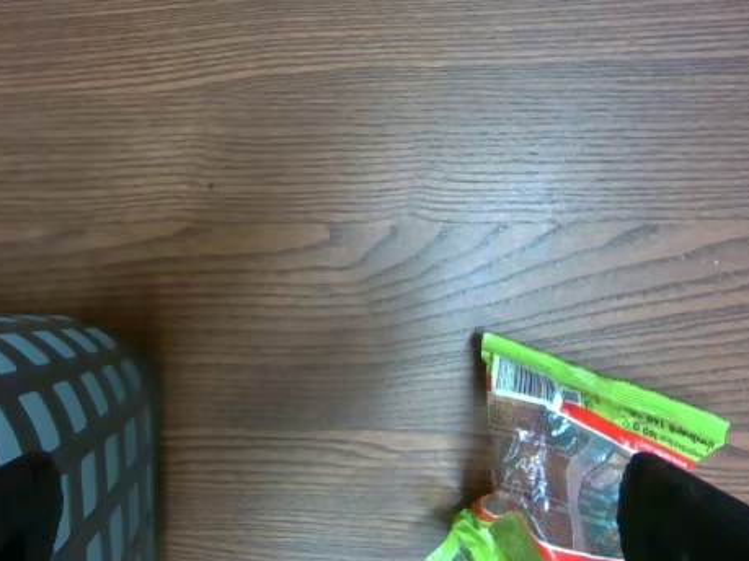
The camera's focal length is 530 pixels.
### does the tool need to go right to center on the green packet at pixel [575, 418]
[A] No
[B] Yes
[B] Yes

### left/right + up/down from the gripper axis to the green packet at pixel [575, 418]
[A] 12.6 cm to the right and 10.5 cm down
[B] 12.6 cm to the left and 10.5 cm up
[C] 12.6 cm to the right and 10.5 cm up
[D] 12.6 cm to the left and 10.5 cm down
[A] 12.6 cm to the right and 10.5 cm down

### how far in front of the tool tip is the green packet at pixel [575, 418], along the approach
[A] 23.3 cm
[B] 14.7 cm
[B] 14.7 cm

